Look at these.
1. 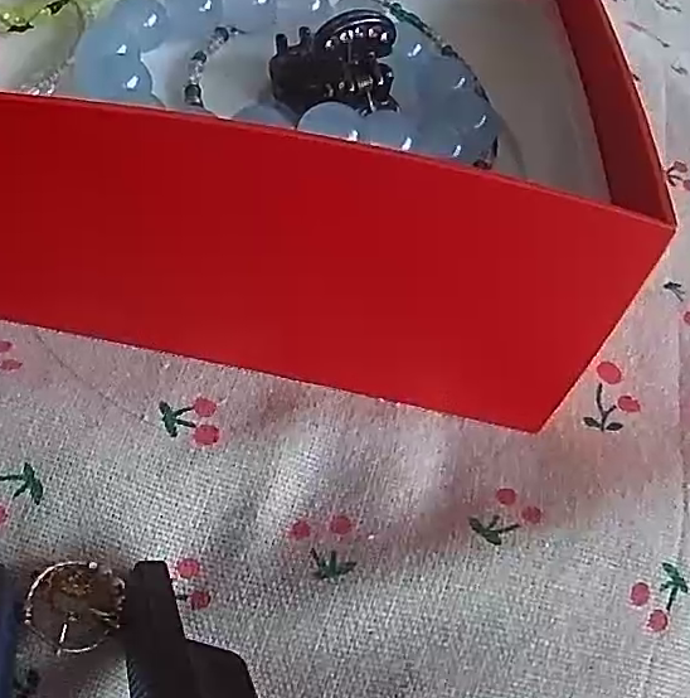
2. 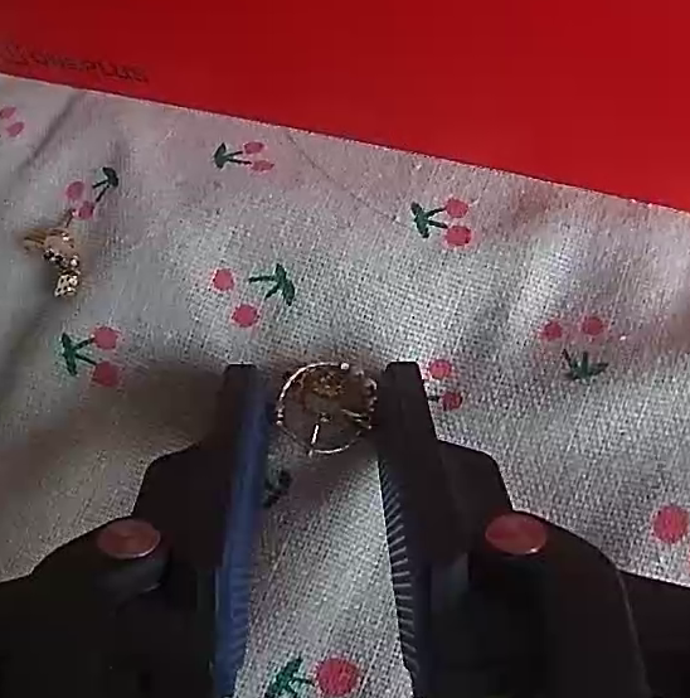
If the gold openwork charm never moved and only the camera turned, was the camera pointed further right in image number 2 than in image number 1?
no
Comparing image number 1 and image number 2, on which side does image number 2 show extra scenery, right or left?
left
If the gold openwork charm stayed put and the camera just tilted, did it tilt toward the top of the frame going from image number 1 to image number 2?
no
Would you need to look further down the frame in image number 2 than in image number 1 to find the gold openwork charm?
no
